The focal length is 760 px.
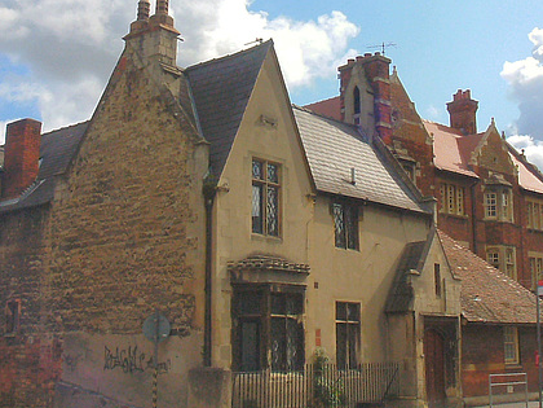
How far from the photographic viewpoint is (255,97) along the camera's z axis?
20.2 metres

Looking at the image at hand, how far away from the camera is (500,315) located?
84.1ft

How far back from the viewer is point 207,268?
59.9 ft

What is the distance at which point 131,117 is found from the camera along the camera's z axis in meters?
21.1

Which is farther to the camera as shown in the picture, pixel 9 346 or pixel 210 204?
pixel 9 346

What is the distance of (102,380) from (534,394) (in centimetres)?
1529

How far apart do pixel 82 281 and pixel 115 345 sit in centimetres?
244

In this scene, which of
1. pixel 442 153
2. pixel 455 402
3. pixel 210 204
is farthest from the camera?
pixel 442 153

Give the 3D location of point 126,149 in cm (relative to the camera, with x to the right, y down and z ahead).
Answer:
(-394, -147, 2107)

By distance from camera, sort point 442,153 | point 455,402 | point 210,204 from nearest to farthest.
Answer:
point 210,204 → point 455,402 → point 442,153

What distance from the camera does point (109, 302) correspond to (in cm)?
2066

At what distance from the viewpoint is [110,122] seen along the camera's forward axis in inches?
857

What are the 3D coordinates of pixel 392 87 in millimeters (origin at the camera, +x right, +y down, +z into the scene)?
(5540, -5336, 34827)

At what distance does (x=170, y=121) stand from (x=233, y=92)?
186cm

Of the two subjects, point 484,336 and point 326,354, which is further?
point 484,336

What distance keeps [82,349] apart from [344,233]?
8.12m

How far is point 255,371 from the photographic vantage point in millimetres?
18882

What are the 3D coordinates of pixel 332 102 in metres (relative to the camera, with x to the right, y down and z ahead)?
(3.09, -5.07, 38.39)

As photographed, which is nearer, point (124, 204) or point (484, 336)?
point (124, 204)

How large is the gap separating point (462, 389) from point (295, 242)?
797 centimetres

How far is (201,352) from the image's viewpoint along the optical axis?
1795 centimetres

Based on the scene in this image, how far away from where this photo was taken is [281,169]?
2065 centimetres

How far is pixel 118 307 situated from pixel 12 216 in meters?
6.22
